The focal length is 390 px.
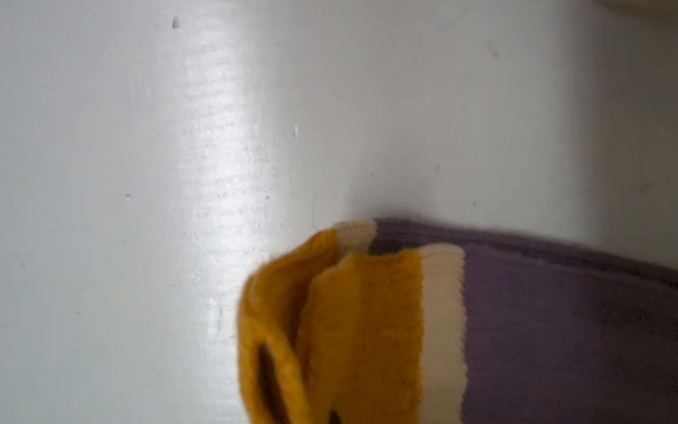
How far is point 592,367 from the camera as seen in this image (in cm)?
9.9

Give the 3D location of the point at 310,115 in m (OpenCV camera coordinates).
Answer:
(-0.008, -0.026, 0.112)

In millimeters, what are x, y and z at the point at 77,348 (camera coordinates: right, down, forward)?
(-93, 46, 129)

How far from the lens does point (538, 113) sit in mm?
104

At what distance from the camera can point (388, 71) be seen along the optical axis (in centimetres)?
10.8

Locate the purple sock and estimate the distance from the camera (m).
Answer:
[633, 390], 0.099 m

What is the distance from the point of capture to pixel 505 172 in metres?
0.106

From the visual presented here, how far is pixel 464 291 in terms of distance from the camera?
10.1cm

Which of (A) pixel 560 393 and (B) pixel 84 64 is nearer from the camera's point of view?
(A) pixel 560 393

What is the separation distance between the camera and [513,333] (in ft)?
0.329

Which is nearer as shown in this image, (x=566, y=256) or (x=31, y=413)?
(x=566, y=256)

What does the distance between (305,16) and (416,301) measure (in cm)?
7.9

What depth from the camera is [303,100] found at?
4.39 inches

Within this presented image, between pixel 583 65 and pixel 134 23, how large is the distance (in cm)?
12.7

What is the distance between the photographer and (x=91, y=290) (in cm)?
12.6

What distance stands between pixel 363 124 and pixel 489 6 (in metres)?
0.041

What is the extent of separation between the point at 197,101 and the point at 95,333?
8.4cm
